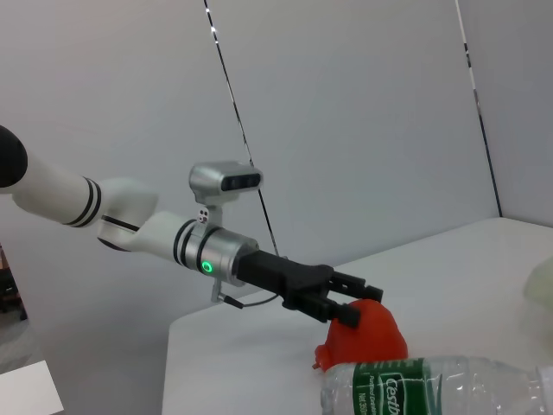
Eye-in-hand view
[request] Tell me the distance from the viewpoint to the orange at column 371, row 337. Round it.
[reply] 0.49 metres
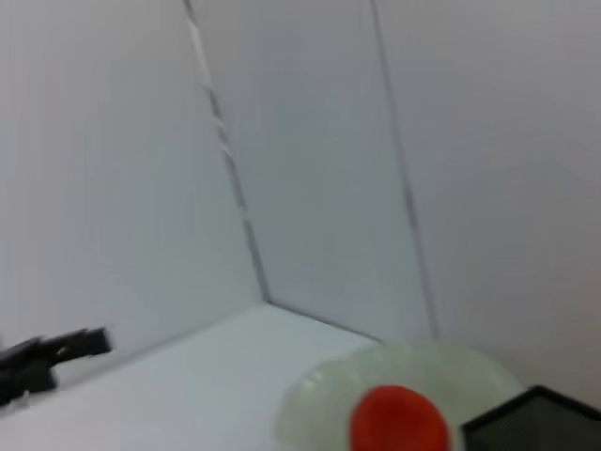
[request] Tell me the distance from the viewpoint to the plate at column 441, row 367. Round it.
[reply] 0.57 metres
